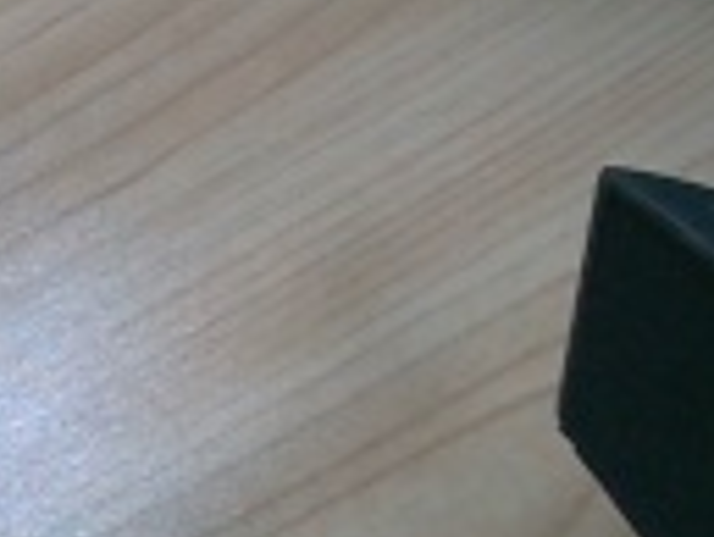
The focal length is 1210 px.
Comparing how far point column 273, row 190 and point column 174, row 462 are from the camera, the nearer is point column 174, row 462.
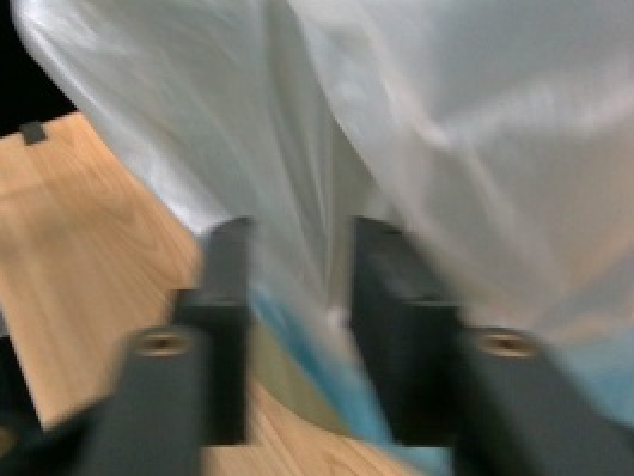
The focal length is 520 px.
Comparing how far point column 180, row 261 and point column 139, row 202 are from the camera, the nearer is point column 180, row 261.
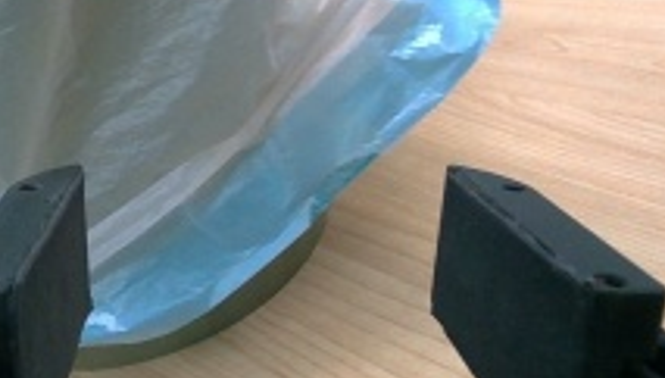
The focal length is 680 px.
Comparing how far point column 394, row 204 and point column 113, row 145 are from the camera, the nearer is point column 113, row 145.
